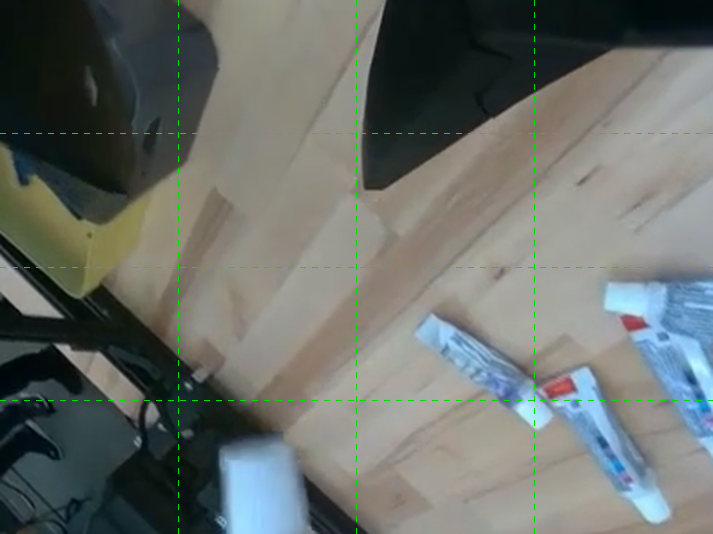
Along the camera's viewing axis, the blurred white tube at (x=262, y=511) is 12 centimetres out.
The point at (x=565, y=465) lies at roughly 41 centimetres from the camera.
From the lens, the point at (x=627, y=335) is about 34 centimetres away.
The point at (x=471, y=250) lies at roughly 36 centimetres from the camera.
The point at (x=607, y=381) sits 36 centimetres from the camera.
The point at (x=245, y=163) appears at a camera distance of 41 centimetres.
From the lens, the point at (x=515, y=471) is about 43 centimetres away.
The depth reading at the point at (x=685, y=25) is 4 centimetres.
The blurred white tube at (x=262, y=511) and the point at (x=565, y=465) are 35 centimetres apart.
